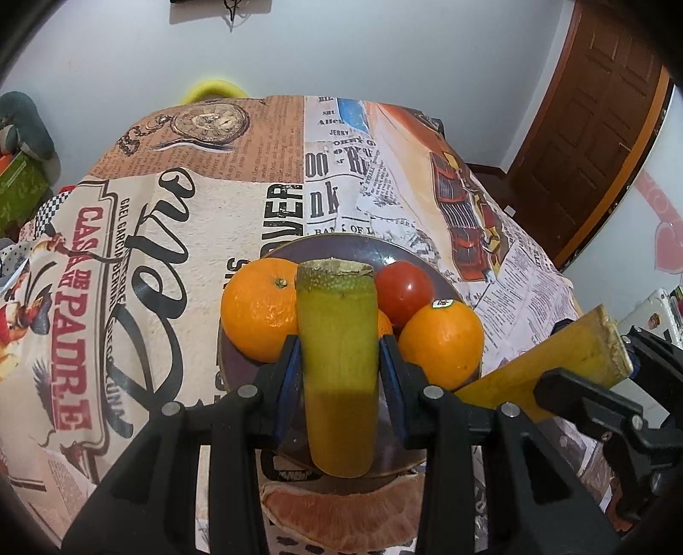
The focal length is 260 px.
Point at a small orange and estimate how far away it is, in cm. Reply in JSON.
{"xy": [259, 297], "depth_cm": 14.0}
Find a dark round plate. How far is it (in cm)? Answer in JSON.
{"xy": [238, 370], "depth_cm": 15.1}
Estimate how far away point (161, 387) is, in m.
0.14
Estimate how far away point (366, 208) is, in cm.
29.1
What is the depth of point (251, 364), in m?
0.16
